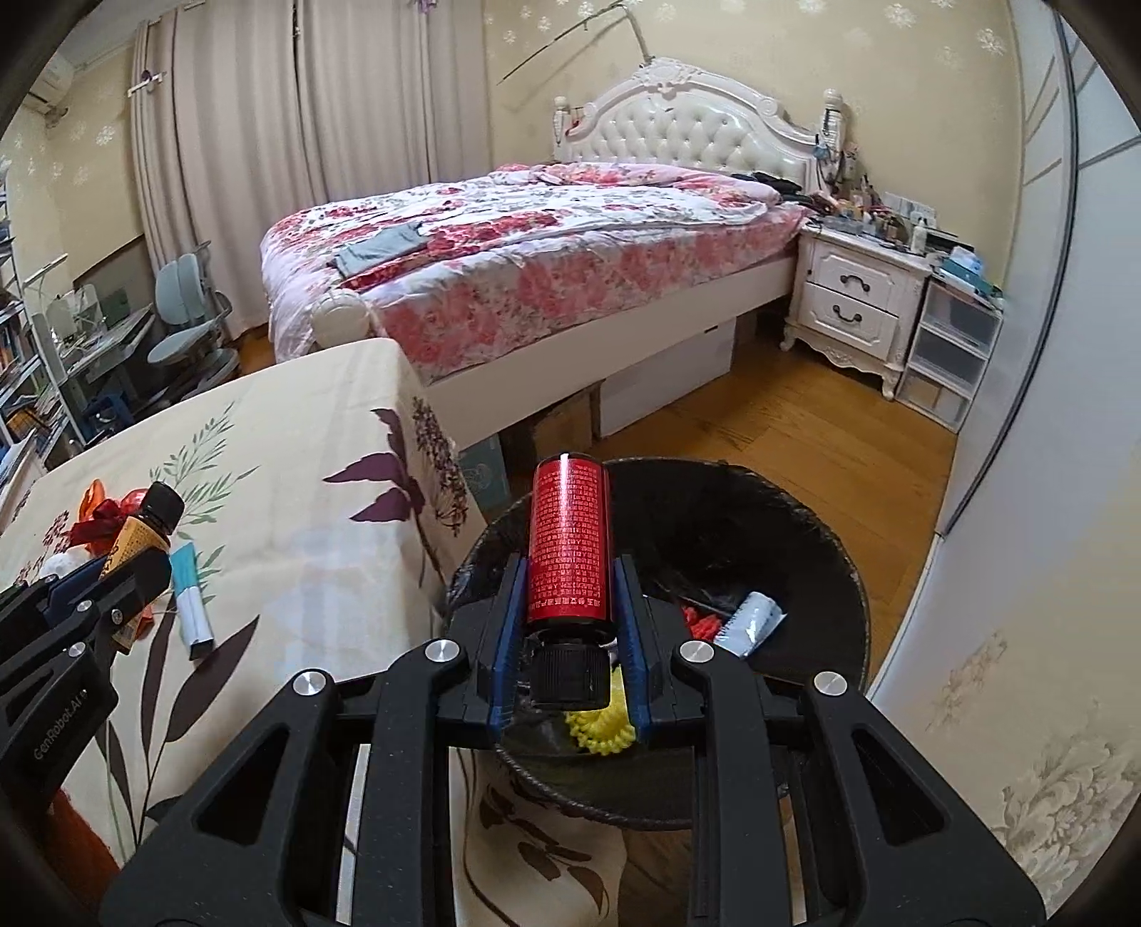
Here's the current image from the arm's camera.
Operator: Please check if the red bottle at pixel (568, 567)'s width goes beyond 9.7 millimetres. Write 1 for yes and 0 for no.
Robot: 1
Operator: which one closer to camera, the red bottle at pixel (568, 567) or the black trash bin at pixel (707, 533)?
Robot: The red bottle
